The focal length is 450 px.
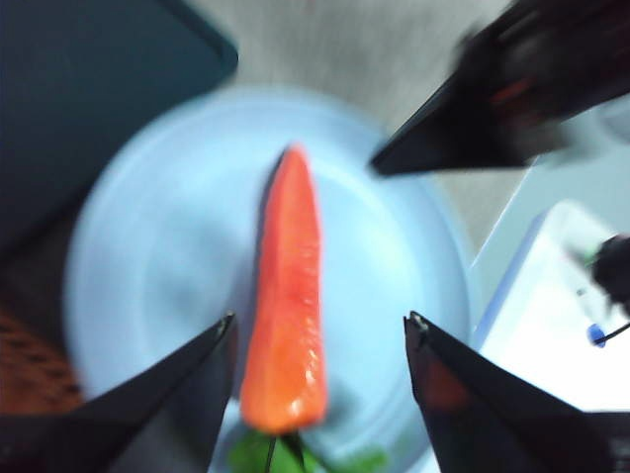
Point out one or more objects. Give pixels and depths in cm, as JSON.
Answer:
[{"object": "white box", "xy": [554, 327], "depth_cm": 35.1}, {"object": "plate", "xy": [168, 255], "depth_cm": 23.5}, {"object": "carrot", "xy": [286, 296], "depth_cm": 21.7}]

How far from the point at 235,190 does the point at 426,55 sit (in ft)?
0.887

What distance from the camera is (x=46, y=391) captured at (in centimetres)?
19.7

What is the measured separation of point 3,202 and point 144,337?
4.85 inches

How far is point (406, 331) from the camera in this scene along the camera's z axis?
136 mm

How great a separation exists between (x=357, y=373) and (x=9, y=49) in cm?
30.5

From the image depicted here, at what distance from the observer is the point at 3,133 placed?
0.276 m

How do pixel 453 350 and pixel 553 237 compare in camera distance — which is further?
pixel 553 237

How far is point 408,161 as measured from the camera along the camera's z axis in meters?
0.219

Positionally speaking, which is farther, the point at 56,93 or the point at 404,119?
the point at 404,119

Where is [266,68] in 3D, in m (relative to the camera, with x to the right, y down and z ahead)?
(-0.039, -0.136, 0.366)

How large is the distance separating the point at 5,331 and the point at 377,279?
0.194 m

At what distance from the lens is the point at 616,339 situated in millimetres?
366

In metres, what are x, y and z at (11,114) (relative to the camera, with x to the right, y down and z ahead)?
(-0.189, -0.076, 0.283)

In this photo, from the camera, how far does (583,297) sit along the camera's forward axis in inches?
14.60

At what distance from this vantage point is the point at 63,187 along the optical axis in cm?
27.0

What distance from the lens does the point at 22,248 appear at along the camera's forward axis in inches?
9.63

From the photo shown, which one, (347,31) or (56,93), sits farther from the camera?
(347,31)
